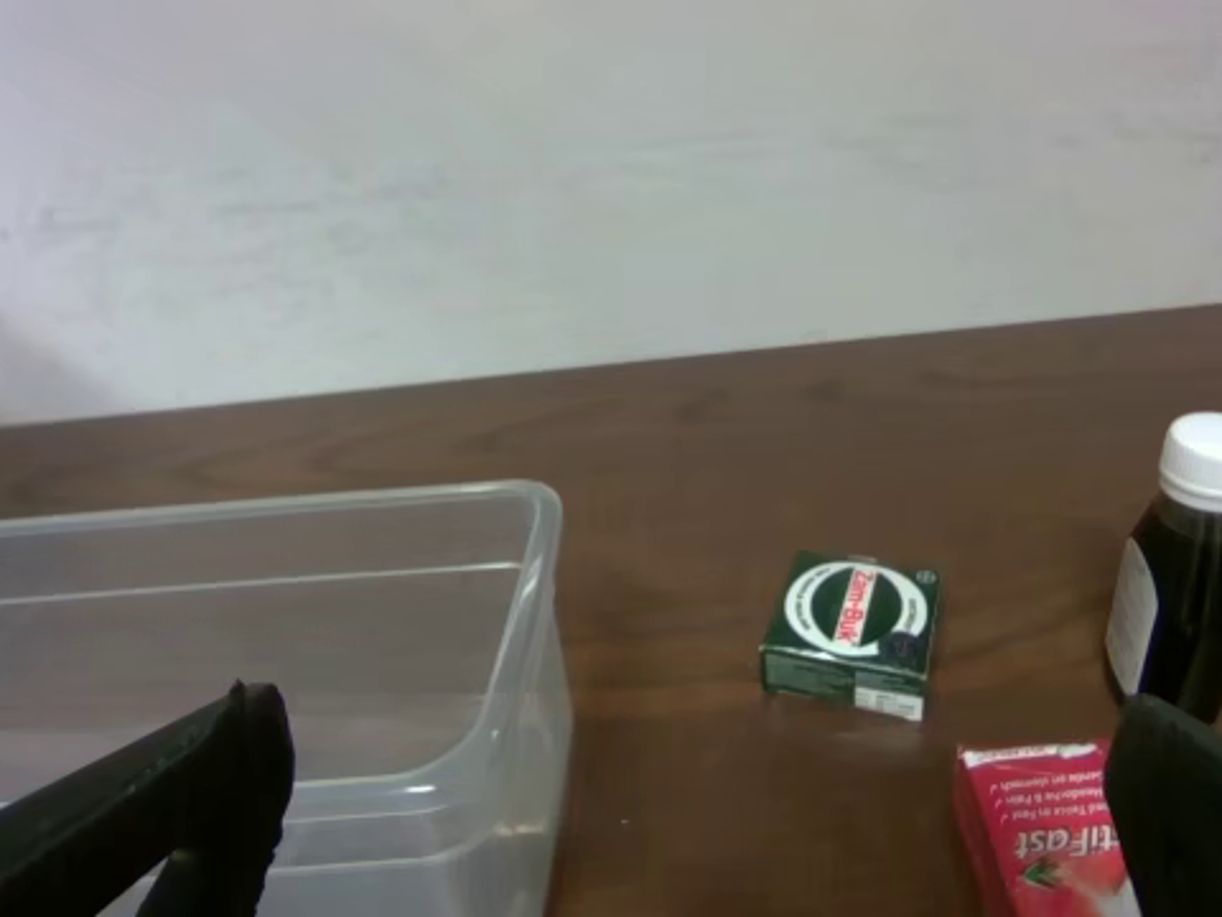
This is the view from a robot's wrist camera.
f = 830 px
A straight line from the small green box at pixel (854, 620) to the white cap at pixel (1218, 459) would be 0.137 m long.
From the image, the width of the small green box at pixel (854, 620) is estimated at 0.060 m.
The camera is separated from the white cap at pixel (1218, 459) by 0.247 m.
